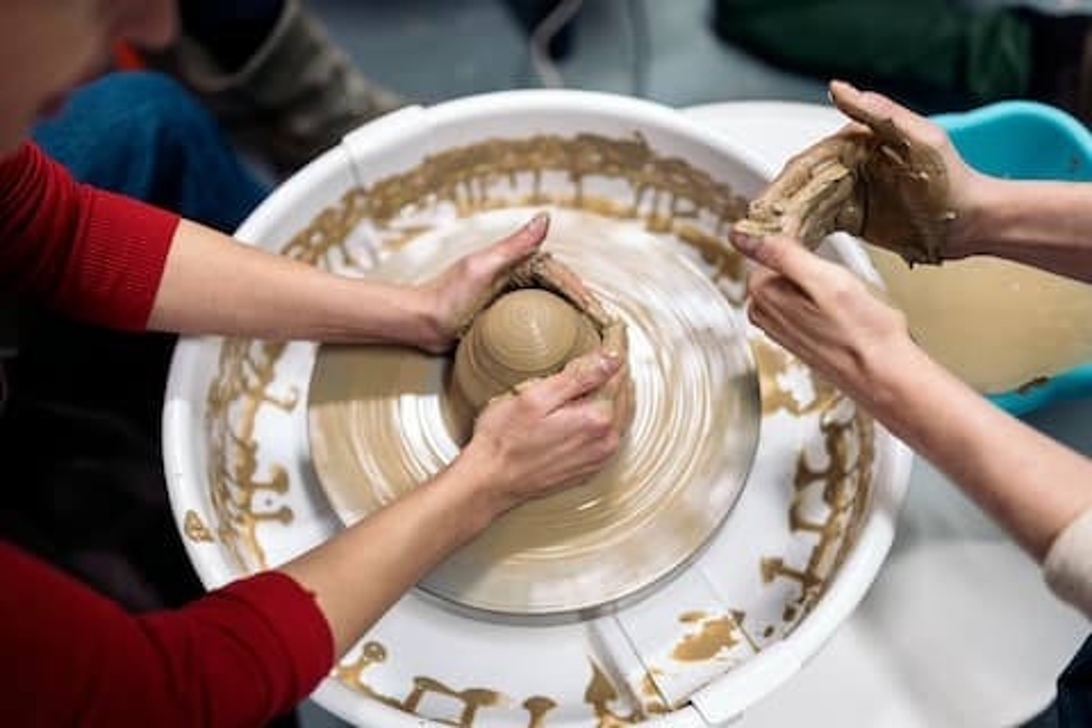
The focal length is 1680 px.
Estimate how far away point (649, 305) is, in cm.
120.0
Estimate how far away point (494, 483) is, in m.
1.062
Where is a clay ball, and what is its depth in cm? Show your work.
Location: (519, 344)
Edge pixels: (451, 381), (581, 312)
Size in the image = sqrt((581 - 451)**2 + (381 - 312)**2) = 147 px
Real size ~ 9.4 cm
Distance from the camera = focal length * real size / size in the image = 1680 * 9.4 / 147 = 107.4 cm
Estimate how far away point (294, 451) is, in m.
1.218
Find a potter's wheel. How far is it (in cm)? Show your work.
Location: (624, 497)
Edge pixels: (315, 460), (756, 401)
Size in the image = sqrt((756 - 315)**2 + (460 - 401)**2) = 445 px
Real size ~ 30.2 cm
Distance from the camera = focal length * real size / size in the image = 1680 * 30.2 / 445 = 114.0 cm
